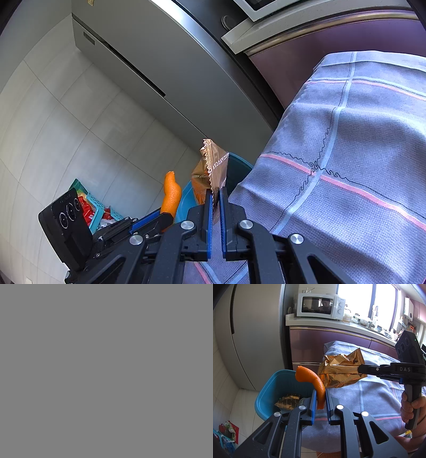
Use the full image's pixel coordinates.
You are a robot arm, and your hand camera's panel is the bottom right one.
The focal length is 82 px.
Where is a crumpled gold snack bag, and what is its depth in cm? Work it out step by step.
Location: (340, 372)
Endpoints: (338, 354), (344, 386)
Apparent size = √((344 − 338)² + (386 − 354)²) = 33 px
Actual size ≈ 6.8 cm
Depth = focal length × actual size / apparent size = 82 × 6.8 / 33 = 16.9 cm
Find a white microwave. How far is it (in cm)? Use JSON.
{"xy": [319, 306], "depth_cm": 58.0}
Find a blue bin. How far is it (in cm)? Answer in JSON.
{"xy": [266, 391], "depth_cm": 23.2}
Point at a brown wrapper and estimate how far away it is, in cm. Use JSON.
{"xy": [288, 401], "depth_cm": 30.6}
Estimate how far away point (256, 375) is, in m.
0.65
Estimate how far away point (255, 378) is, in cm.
67.2
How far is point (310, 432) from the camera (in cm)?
12.8
